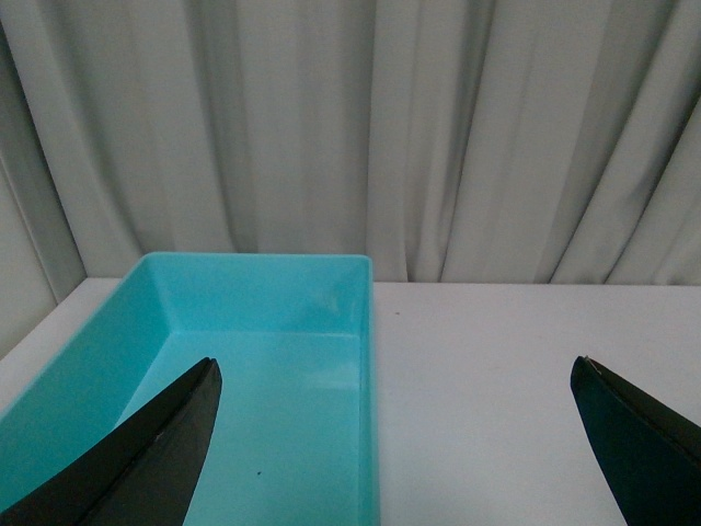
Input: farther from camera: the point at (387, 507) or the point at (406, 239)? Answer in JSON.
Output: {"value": "point at (406, 239)"}
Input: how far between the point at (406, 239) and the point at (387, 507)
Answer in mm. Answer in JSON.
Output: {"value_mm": 324}
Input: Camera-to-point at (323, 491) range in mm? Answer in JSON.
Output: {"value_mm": 337}
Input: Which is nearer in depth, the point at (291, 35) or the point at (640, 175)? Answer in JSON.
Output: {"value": "point at (291, 35)"}
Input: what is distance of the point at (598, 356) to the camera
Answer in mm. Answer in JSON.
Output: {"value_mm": 482}
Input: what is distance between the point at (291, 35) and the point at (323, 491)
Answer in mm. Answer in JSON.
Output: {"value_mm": 411}
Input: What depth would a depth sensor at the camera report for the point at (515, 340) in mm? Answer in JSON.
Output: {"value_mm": 503}
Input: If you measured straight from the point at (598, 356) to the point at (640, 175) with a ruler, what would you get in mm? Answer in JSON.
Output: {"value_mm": 215}
